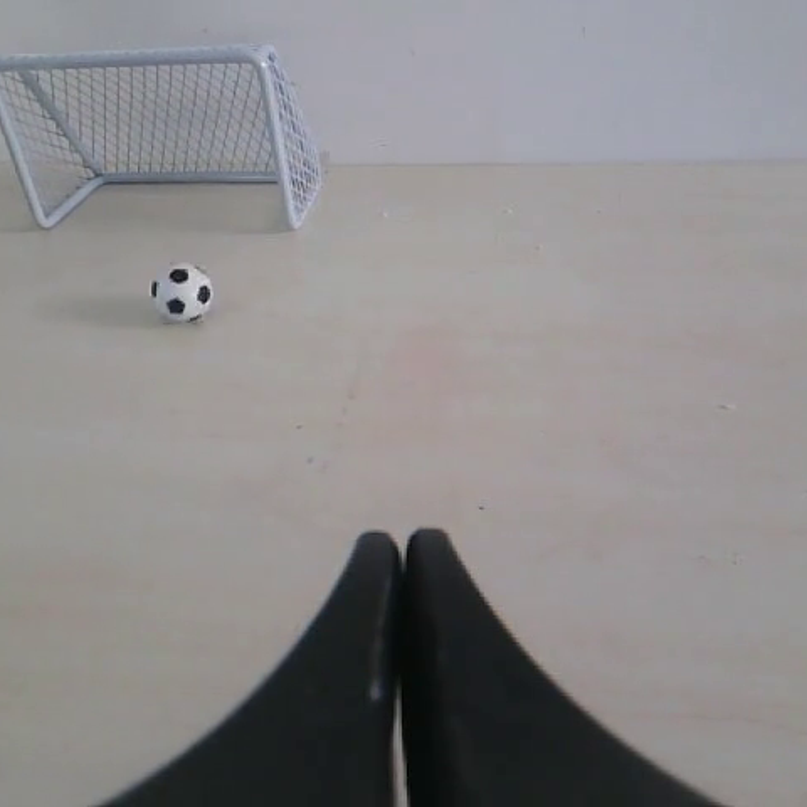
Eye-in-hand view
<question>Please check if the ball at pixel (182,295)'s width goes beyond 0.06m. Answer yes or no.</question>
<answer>No.</answer>
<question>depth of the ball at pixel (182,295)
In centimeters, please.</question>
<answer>49.3cm from the camera.</answer>
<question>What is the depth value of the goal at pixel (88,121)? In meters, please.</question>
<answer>Close to 0.675m.</answer>
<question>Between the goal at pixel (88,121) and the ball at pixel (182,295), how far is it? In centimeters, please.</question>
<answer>Looks like 27.1cm.</answer>
